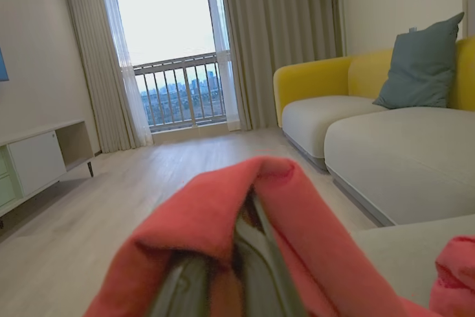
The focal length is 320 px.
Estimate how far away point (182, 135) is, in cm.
378.7
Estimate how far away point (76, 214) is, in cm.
188.4
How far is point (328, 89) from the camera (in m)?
2.814
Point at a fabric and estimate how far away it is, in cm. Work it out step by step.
Position in the image: (284, 27)
Edges: (230, 36), (338, 21)
Size in pixels = sqrt((338 - 230)**2 + (36 - 21)**2) = 109 px
Real size ~ 119.7 cm
Depth = focal length * real size / size in pixels = 320 * 119.7 / 109 = 351.4 cm
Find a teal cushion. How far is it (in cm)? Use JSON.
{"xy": [422, 71], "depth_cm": 155.4}
